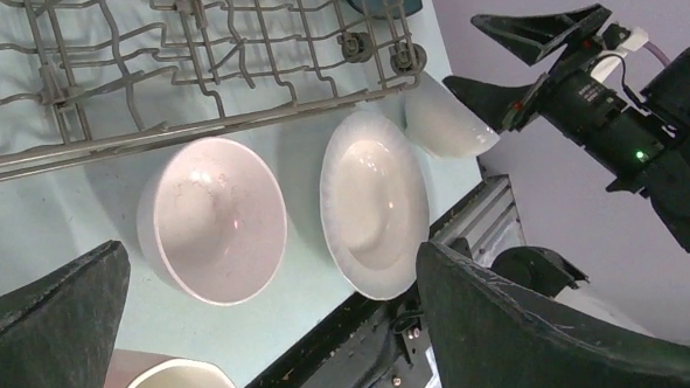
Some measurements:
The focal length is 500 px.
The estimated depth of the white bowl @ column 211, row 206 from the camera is 37.5 cm.
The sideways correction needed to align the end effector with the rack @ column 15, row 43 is 15.2 cm to the left.
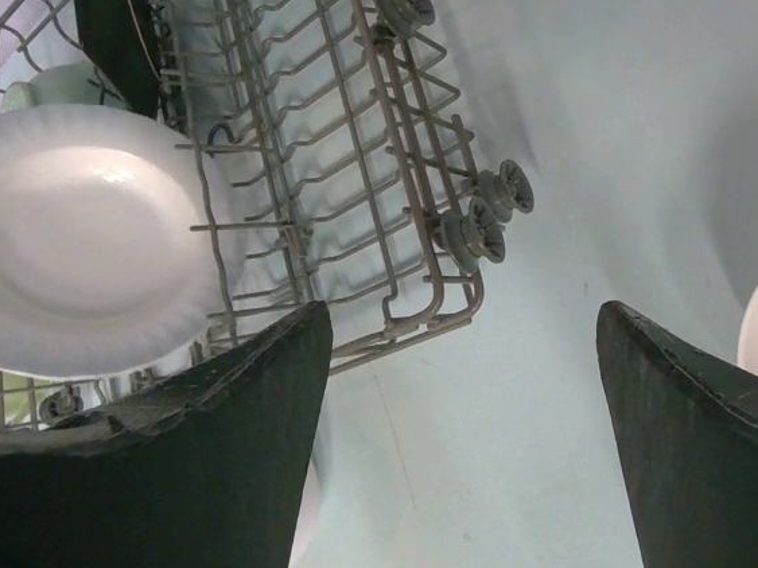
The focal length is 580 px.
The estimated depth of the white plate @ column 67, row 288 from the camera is 33.8 cm.
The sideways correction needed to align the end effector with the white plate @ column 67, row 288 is 23.2 cm to the left.
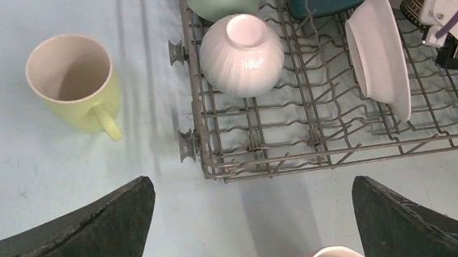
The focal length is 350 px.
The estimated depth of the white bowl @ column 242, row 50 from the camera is 42.5 cm.
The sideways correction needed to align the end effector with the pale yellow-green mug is 20.8 cm to the left.
